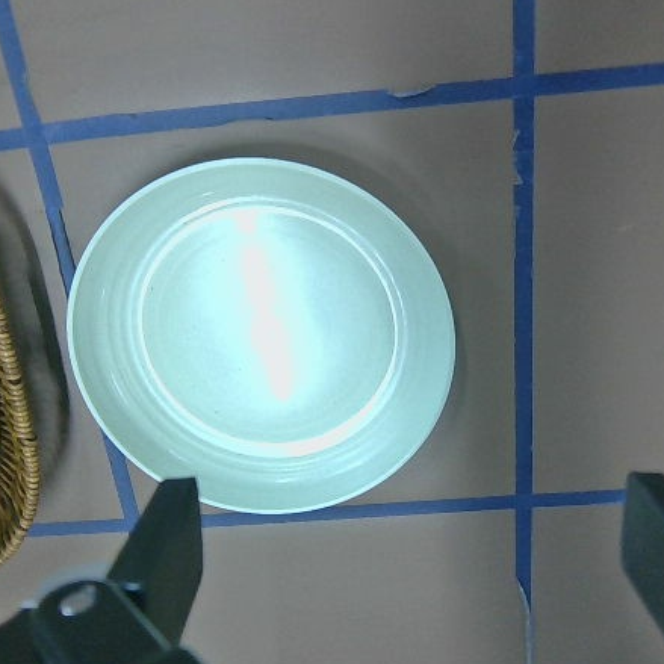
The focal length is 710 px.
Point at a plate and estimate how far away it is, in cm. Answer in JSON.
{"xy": [262, 333], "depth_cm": 37.7}
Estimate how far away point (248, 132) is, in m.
0.343
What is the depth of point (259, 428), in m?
0.397
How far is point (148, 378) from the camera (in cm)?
38.6
